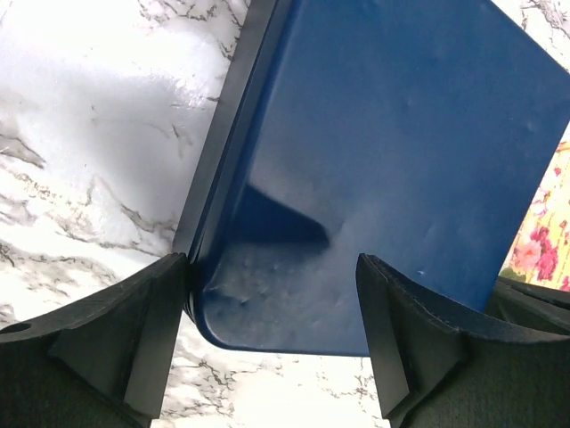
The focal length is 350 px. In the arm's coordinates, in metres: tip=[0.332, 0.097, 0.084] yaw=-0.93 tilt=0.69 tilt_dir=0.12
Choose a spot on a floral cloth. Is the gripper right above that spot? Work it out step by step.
Floral cloth: pixel (537, 260)
Going straight down, the gripper lands at: (269, 259)
Error right in the image ~ 0.287 m
Error up in the image ~ -0.073 m
Image right, in the arm's axes = (cos(yaw), sin(yaw)) = (cos(-0.93), sin(-0.93)) = (0.598, -0.802)
Image up, in the arm's axes = (-sin(yaw), cos(yaw)) = (0.802, 0.598)
Move = error right * image right + error up * image up = 0.287 * (0.598, -0.802) + (-0.073) * (0.802, 0.598) = (0.113, -0.274) m
Goal = tip + move = (0.332, 0.097) + (0.113, -0.274) = (0.445, -0.177) m
Length of the move = sqrt(0.113**2 + (-0.274)**2) = 0.296 m
Lined up (within 0.02 m)? 0.296 >= 0.02, so no
